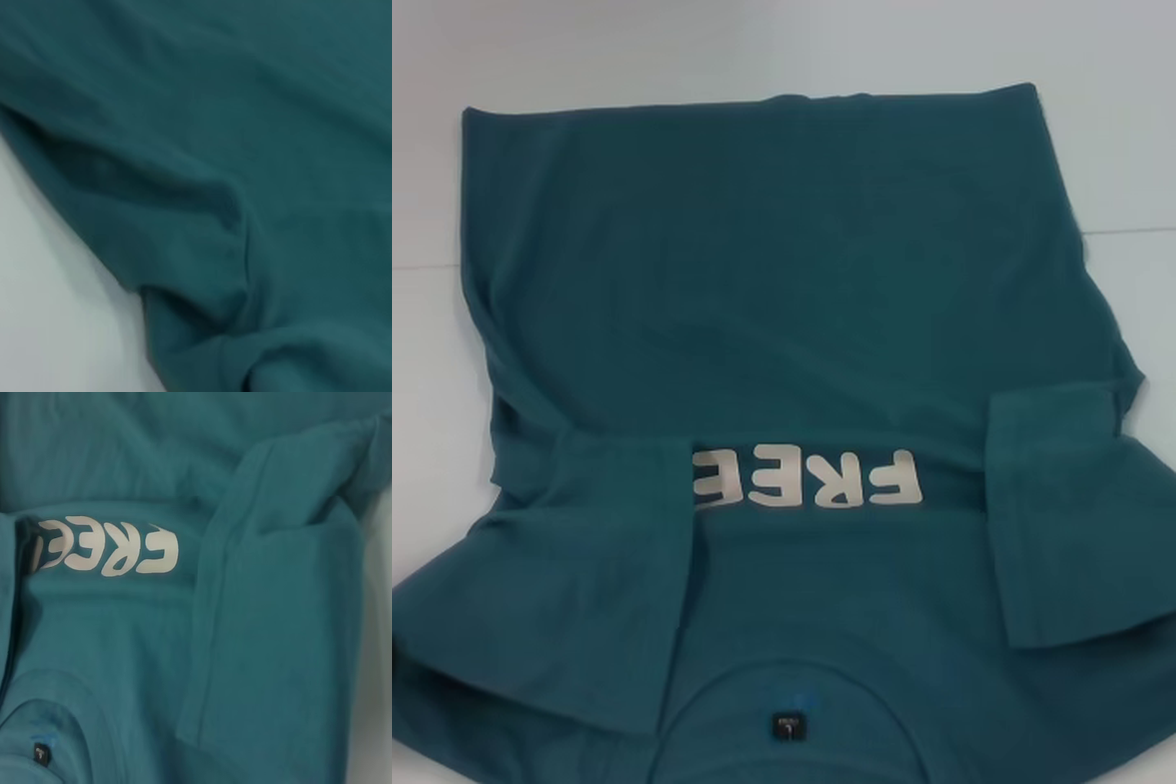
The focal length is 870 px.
camera depth of pixel (128, 107) ... 382mm.
camera depth of the shirt seen at (296, 155) ... 423mm.
camera depth of pixel (369, 329) ... 329mm.
camera depth of pixel (376, 385) ... 297mm.
camera depth of pixel (79, 11) ... 425mm.
camera depth of pixel (284, 196) ... 389mm.
estimated depth of pixel (69, 6) ... 424mm.
